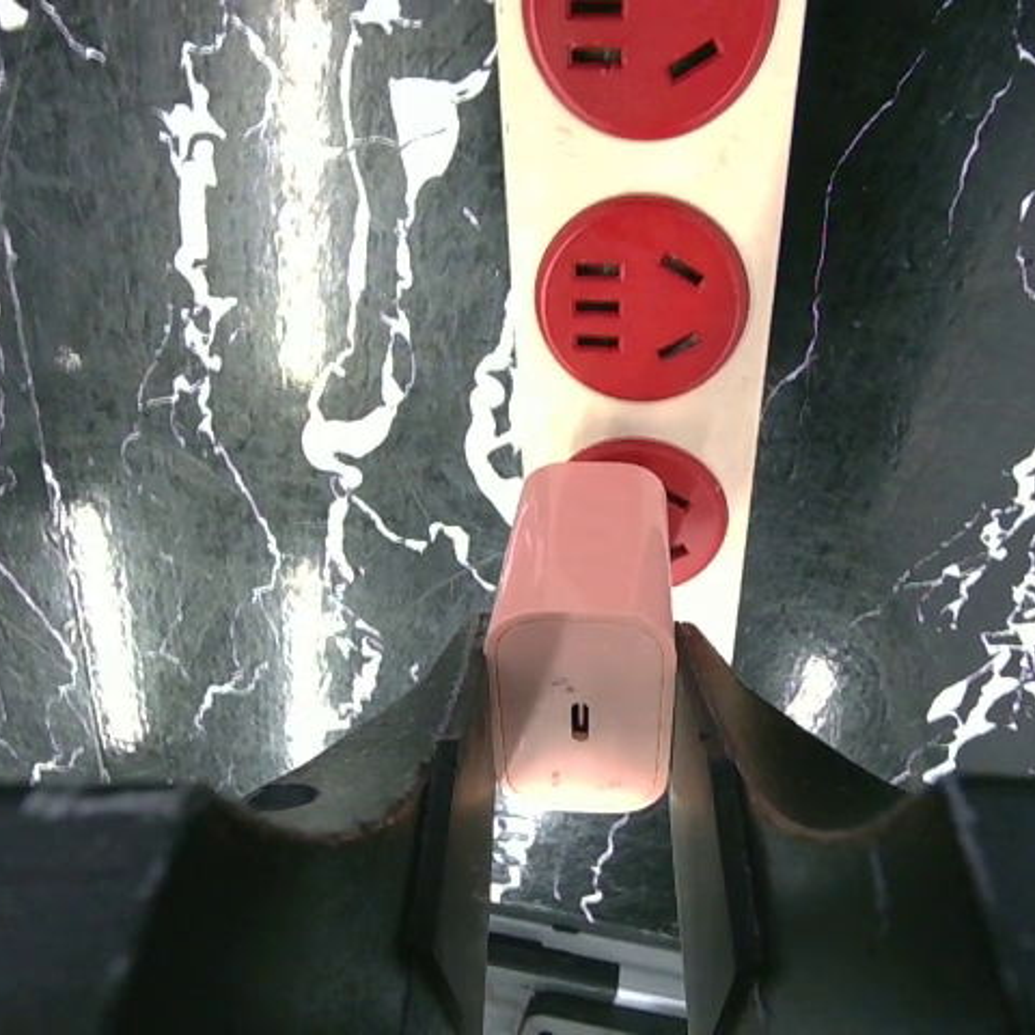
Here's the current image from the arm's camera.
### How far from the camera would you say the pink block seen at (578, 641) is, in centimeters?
The camera is 11.7 cm from the pink block seen at (578, 641).

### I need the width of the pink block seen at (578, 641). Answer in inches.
Just about 1.0 in.

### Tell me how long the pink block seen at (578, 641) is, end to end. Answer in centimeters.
About 5.7 cm.

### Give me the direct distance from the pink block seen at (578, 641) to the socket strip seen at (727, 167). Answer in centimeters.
Approximately 7.7 cm.

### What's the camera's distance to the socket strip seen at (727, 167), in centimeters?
Its depth is about 13.2 cm.

